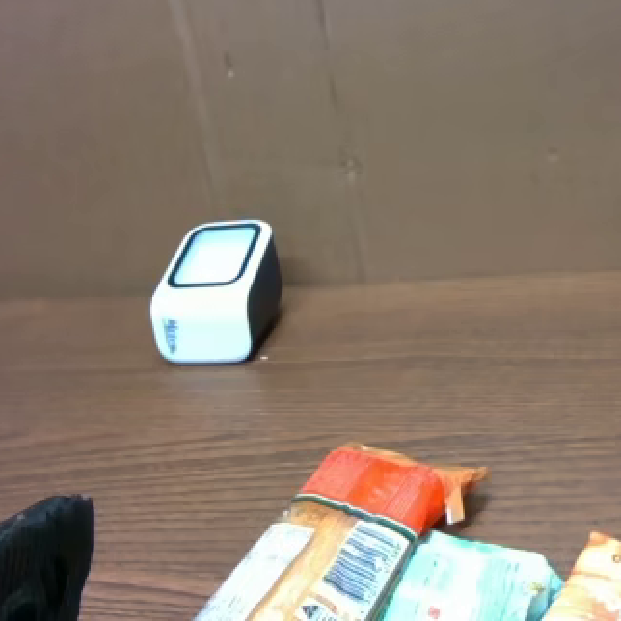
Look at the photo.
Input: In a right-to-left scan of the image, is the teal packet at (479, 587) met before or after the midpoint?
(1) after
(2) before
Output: 2
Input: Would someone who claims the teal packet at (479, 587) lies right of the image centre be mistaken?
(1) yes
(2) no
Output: 2
